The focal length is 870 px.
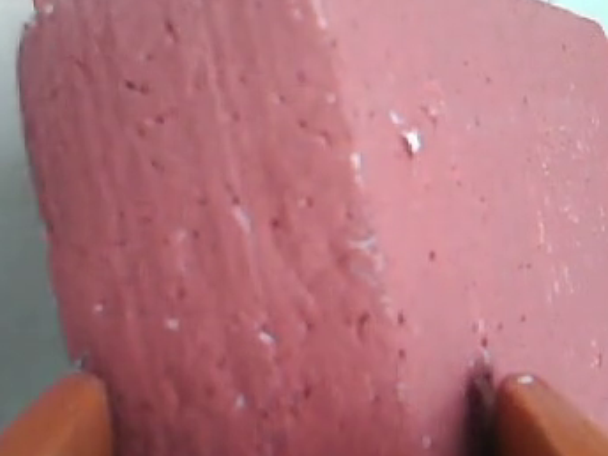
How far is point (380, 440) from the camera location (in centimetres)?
9.7

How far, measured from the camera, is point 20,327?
0.238 m

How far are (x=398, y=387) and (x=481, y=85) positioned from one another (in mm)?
63

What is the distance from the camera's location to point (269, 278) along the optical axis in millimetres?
101

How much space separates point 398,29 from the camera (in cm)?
11.3

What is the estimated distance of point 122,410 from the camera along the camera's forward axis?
0.362 feet

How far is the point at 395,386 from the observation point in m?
0.096

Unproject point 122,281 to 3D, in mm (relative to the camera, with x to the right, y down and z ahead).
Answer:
(-23, 7, 109)

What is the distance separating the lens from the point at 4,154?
24.2 cm

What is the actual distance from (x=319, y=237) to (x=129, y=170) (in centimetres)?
2.6

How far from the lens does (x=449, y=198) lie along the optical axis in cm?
11.9

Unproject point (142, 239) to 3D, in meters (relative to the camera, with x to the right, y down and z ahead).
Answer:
(-0.020, 0.001, 0.107)

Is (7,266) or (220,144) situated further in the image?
(7,266)

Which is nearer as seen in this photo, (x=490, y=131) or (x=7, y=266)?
(x=490, y=131)

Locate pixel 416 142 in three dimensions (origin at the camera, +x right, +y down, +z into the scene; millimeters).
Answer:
(14, -11, 111)

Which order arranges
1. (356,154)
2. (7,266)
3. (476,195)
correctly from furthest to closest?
(7,266) > (476,195) > (356,154)

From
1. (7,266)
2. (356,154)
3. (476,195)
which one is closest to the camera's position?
(356,154)

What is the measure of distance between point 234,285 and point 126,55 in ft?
0.102

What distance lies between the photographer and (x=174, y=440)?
0.351 ft

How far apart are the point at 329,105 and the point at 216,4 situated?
0.060 feet

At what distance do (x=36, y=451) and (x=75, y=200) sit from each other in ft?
0.105

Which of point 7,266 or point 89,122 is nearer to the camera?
point 89,122
